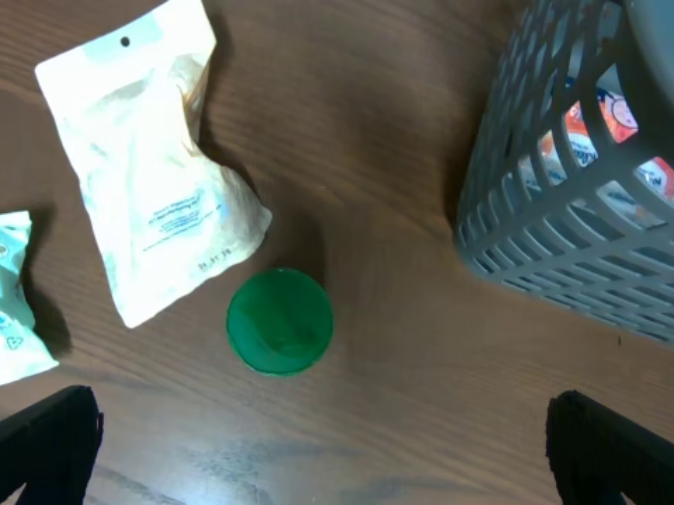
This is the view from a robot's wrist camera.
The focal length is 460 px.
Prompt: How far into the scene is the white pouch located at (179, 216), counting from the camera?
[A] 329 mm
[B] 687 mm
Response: A

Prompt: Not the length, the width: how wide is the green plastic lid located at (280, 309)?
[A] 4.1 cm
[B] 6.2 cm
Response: B

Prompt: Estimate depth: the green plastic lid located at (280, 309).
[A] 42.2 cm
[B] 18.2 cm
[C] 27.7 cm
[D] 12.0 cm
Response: C

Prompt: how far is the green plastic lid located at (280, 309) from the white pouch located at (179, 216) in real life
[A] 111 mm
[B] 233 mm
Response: A

